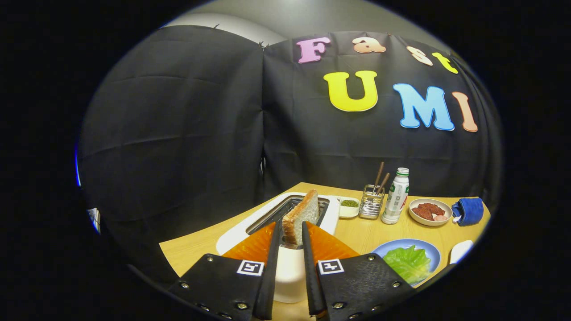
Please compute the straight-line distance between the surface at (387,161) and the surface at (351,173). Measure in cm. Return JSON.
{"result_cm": 21.6}
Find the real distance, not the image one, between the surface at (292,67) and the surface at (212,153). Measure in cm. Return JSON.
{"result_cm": 82.6}
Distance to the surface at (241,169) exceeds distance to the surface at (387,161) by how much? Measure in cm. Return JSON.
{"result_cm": 20.8}
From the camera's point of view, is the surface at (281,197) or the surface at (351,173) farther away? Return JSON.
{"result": "surface at (351,173)"}
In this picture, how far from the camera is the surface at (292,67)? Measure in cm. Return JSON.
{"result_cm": 77.9}
